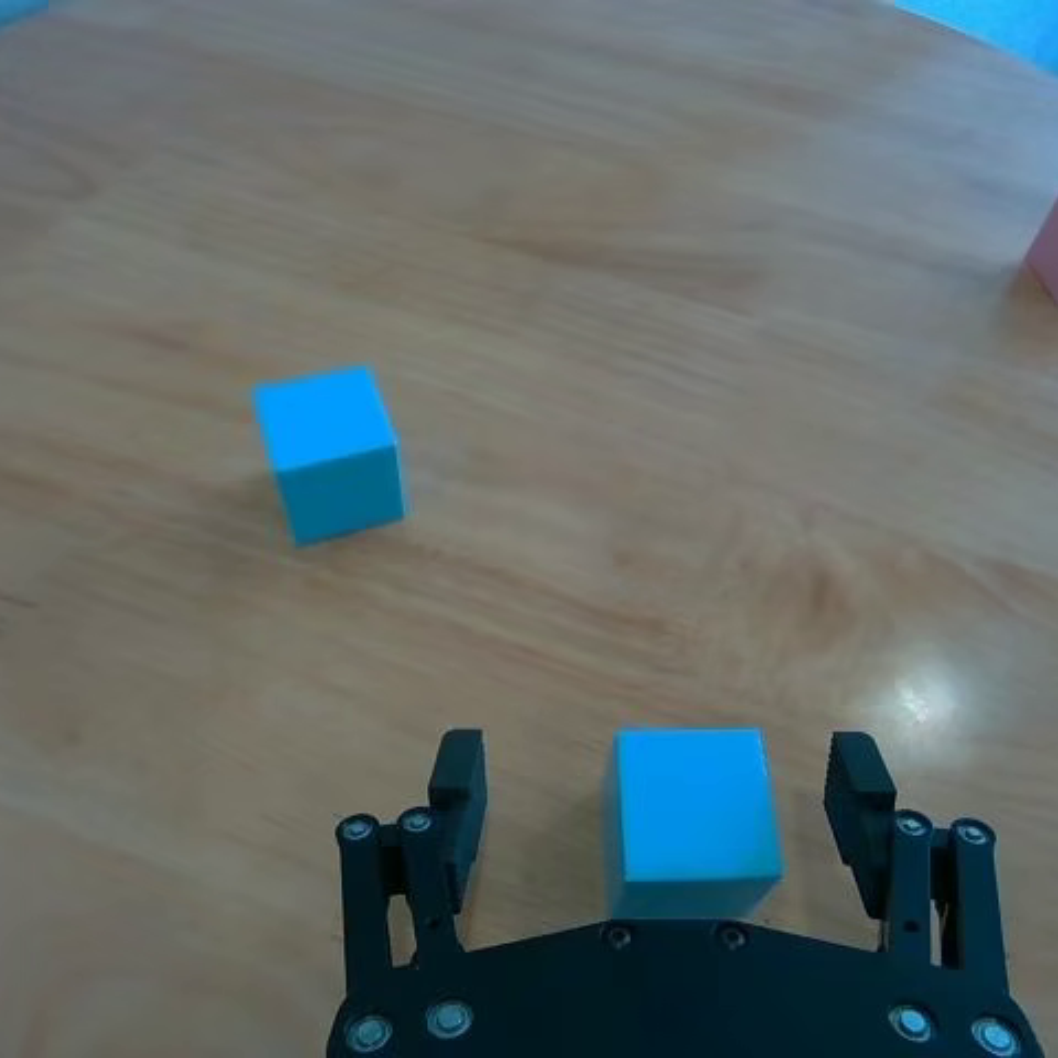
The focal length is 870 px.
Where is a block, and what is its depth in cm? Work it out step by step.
Location: (331, 441)
Endpoints: (313, 375), (355, 530)
Size in pixels = sqrt((355 - 313)**2 + (530 - 375)**2) = 161 px
True size ~ 4.2 cm
Depth = focal length * true size / size in pixels = 870 * 4.2 / 161 = 22.7 cm
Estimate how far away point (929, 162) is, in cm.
38.0
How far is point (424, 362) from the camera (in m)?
0.275
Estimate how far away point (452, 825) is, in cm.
14.4
